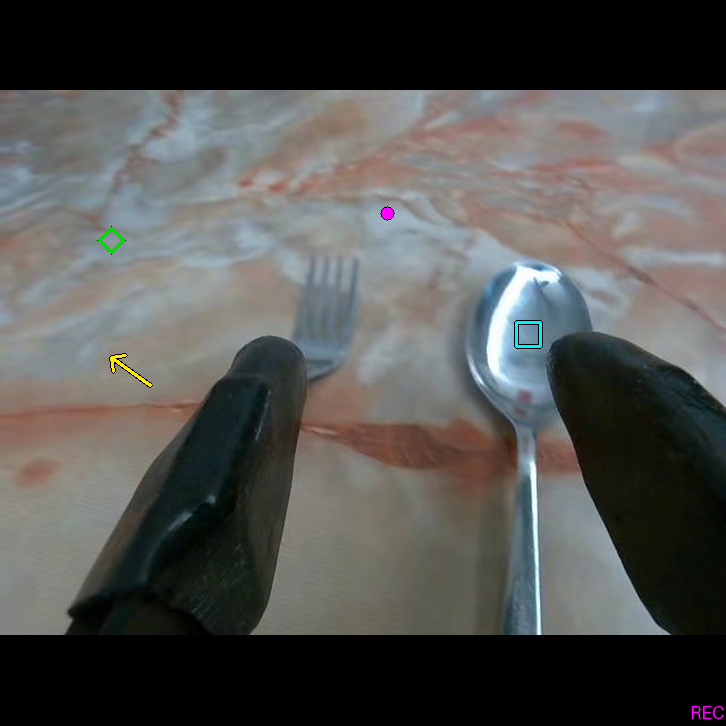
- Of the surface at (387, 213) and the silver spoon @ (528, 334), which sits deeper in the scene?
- The surface at (387, 213).
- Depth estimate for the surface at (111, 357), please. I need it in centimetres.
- Approx. 18.9 cm.
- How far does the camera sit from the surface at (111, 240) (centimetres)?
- Approx. 25.1 cm.
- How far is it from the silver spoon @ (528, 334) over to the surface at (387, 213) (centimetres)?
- Approx. 11.4 cm.
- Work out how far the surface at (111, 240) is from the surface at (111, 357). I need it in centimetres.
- Approx. 9.6 cm.
